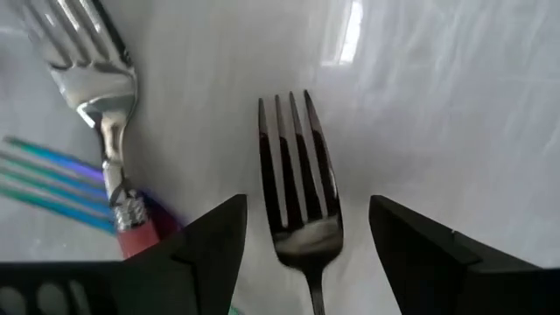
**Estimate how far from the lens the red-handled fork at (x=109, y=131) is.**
102 mm.

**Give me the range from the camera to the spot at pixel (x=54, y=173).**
109 mm.

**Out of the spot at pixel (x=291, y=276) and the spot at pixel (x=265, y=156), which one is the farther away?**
The spot at pixel (x=291, y=276).

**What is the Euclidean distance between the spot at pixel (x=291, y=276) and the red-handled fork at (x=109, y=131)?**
95 mm.

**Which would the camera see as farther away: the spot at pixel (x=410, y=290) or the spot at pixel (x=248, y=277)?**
The spot at pixel (x=248, y=277).

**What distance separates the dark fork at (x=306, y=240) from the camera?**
97 mm.

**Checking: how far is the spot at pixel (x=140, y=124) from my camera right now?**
105 mm.

